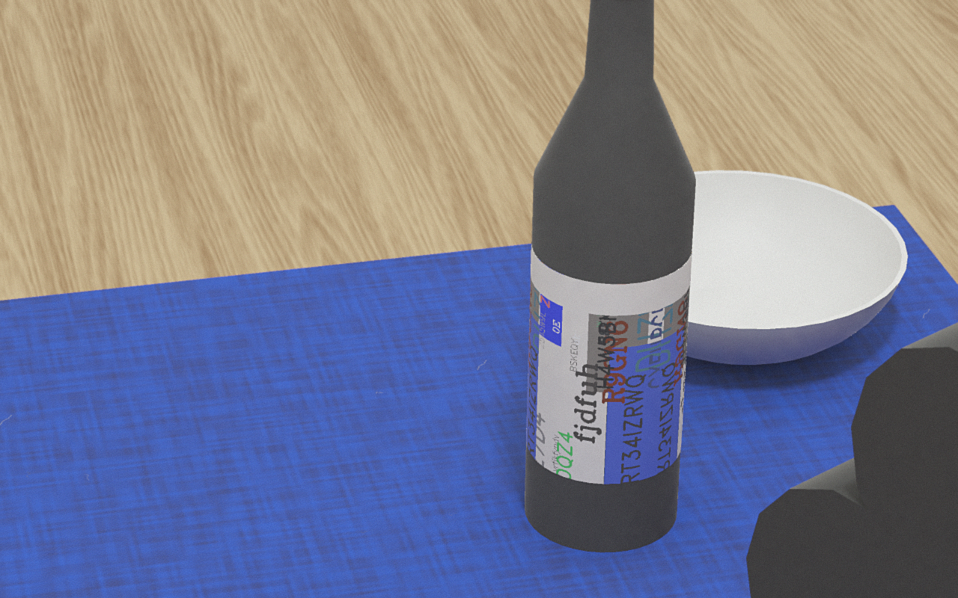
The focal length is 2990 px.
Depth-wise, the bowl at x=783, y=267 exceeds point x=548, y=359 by 0.3 meters.
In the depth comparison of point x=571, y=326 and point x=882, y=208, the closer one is point x=571, y=326.
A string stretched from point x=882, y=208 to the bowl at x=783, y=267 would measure 0.1 meters.
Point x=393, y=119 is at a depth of 3.4 meters.
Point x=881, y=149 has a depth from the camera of 3.4 meters.
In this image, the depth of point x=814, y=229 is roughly 1.7 meters.
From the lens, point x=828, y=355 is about 1.6 meters away.
